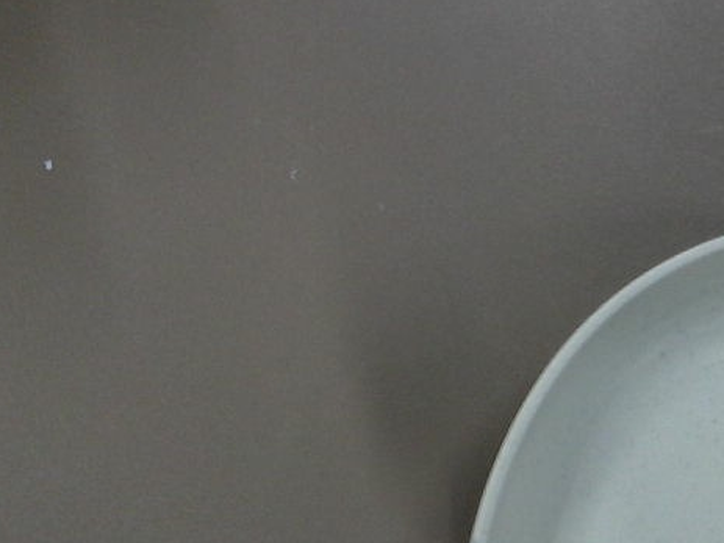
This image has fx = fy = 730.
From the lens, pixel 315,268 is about 0.190m away.
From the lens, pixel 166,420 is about 0.181m away.
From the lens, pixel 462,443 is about 0.185m away.
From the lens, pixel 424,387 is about 0.187m away.
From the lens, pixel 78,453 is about 0.178m away.
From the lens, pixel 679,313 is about 0.176m away.
